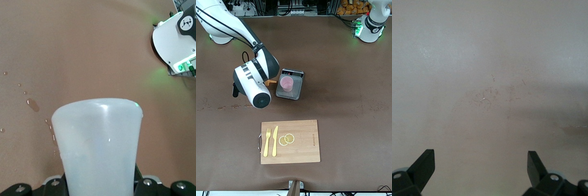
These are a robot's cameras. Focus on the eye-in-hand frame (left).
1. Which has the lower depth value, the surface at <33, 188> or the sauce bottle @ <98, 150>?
sauce bottle @ <98, 150>
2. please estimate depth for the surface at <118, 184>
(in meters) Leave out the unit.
0.118
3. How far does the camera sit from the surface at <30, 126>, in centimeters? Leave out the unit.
30.8
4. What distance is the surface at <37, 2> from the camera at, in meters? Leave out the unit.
0.395
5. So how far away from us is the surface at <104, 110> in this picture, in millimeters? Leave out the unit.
120
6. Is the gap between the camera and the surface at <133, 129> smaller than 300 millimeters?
yes
